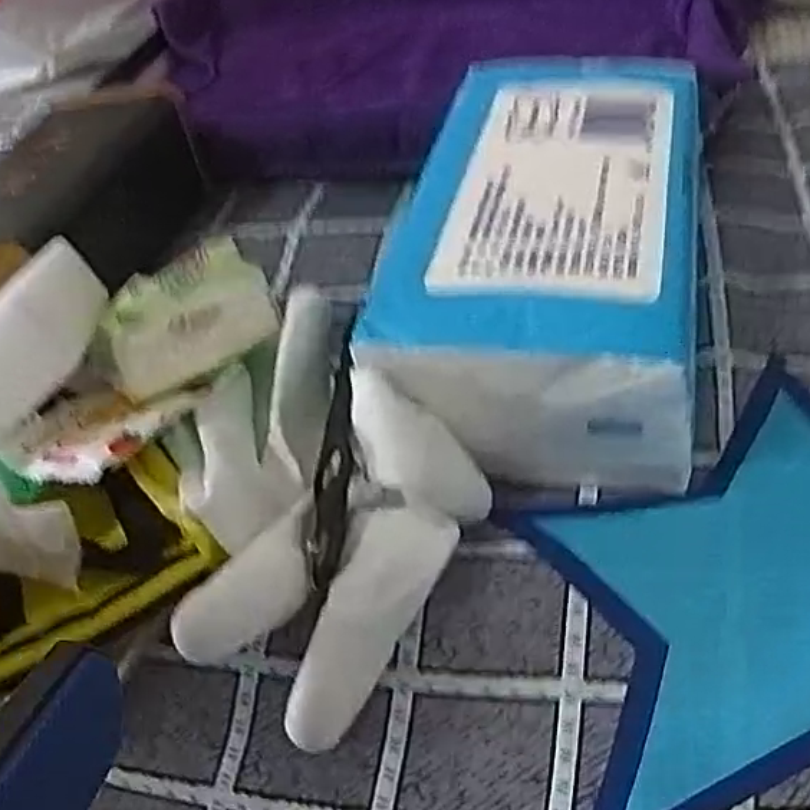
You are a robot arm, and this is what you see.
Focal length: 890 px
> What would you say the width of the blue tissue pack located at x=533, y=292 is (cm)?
Just about 9.0 cm.
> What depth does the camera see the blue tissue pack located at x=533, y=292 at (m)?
Somewhere near 0.234 m.
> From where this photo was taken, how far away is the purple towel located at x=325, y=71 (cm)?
About 47.3 cm.
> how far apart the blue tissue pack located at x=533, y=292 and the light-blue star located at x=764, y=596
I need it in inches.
Estimated: 4.0 in.
